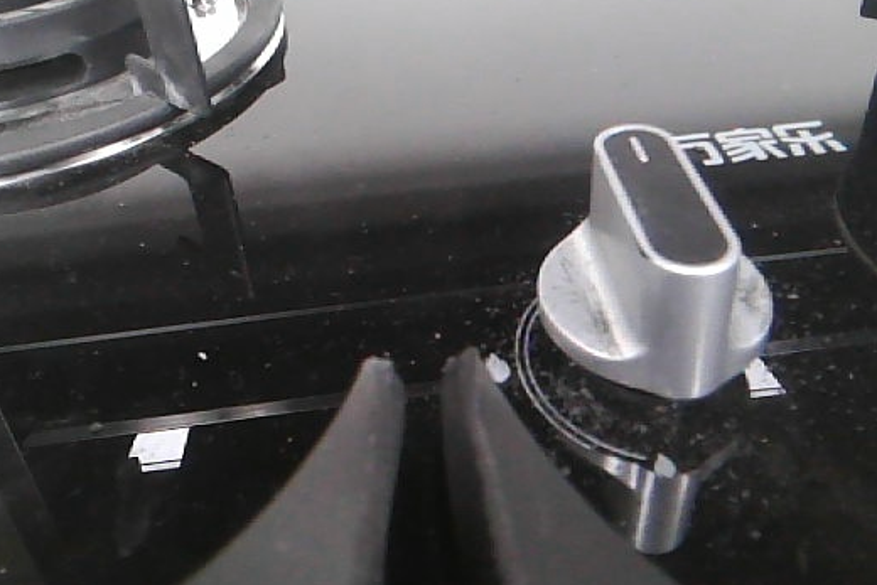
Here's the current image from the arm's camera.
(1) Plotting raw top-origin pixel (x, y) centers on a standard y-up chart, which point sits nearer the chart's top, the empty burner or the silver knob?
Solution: The silver knob
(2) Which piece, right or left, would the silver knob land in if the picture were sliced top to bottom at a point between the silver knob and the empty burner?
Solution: Right
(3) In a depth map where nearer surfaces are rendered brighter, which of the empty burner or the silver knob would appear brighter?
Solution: The silver knob
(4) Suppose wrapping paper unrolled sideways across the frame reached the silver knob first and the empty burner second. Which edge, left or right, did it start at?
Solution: Right
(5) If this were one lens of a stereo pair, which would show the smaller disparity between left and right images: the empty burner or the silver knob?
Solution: The empty burner
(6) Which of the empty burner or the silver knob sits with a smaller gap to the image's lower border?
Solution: The silver knob
